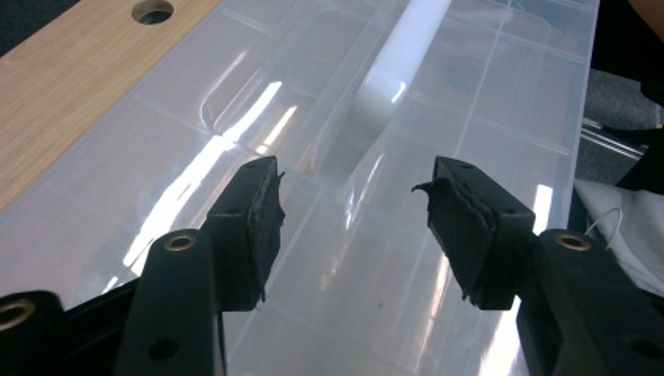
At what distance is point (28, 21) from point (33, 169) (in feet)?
4.674

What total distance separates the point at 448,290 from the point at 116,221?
295mm

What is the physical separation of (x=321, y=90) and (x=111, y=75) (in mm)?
230

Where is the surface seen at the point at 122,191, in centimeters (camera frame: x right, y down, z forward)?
(-19.0, 0.4, 30.9)

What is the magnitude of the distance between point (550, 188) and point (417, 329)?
0.206 m

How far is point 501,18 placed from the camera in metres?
0.468

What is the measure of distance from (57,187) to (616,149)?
4.914 feet

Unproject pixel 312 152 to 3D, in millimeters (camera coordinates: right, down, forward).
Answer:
(-18, -35, 342)

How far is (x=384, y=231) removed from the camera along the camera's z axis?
1.018 ft

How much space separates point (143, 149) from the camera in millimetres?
330

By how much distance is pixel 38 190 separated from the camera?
0.993ft

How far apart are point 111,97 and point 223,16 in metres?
0.169

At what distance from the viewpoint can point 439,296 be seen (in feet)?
0.947

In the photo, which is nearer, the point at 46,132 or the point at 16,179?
the point at 16,179

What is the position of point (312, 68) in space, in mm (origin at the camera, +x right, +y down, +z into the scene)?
(-21, -140, 397)

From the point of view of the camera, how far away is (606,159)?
1.176m

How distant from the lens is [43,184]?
0.306 m

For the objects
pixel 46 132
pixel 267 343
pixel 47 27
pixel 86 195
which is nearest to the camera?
pixel 267 343

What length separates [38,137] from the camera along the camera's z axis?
327 millimetres

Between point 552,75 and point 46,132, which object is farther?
point 552,75

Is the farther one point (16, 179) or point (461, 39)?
point (461, 39)

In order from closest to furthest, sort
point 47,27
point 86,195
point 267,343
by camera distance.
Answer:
point 267,343
point 86,195
point 47,27

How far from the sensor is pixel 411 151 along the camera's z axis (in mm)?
353
